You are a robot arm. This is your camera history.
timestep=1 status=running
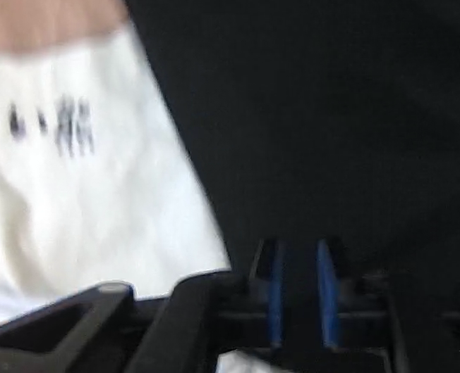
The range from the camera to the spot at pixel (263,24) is 9 inches.
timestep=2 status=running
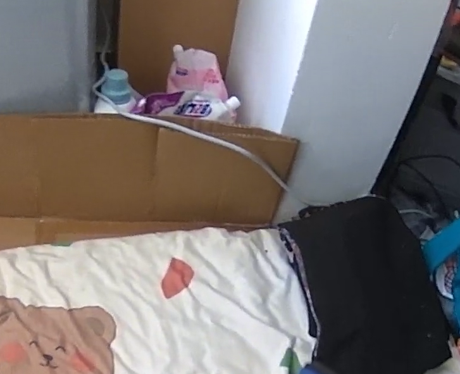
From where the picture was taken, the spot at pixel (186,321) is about 27 inches away.
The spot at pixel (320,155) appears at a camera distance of 30 inches.
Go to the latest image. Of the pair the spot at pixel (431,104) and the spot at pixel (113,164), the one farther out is the spot at pixel (431,104).
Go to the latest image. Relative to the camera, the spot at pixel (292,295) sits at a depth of 29 inches.
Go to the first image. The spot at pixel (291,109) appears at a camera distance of 9 inches.
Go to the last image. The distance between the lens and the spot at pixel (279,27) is 28 inches.
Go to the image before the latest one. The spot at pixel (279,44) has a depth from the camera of 9 inches.
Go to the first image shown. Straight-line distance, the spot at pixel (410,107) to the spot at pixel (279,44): 3 inches.
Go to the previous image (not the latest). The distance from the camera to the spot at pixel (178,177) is 9 inches.
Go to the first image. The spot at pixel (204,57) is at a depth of 9 inches.
